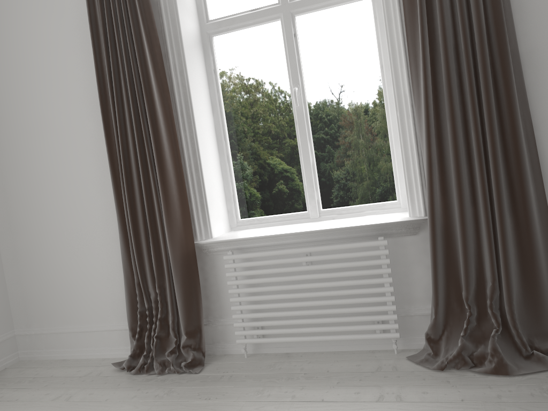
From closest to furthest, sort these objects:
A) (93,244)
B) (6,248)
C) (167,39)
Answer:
(167,39) < (93,244) < (6,248)

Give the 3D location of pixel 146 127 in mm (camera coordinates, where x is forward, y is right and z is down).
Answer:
(2638, -709, -436)

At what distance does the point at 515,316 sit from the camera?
2132 mm

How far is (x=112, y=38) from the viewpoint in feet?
8.75

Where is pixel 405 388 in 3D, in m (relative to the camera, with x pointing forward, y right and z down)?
(2.05, 0.57, 0.79)

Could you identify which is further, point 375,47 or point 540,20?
point 375,47

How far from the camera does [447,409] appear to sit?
1.83 metres

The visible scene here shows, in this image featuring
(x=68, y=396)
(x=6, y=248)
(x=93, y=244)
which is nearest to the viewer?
(x=68, y=396)

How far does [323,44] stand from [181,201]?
124cm

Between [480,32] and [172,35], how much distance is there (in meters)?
1.62

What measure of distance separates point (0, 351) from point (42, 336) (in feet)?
0.86

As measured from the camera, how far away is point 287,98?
2.89 m

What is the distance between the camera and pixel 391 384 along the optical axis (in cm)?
210

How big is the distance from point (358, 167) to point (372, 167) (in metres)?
0.08

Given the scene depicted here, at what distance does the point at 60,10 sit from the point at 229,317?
2.10 m

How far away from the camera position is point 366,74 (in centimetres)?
275

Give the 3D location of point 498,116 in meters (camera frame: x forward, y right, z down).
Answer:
(2.16, 1.02, -0.40)

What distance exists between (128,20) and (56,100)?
73 centimetres

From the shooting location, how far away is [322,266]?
8.06 ft

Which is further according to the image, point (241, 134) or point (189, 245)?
point (241, 134)

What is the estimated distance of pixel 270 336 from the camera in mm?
2692

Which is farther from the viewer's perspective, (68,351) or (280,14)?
(68,351)

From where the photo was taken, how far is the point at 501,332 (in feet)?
7.17
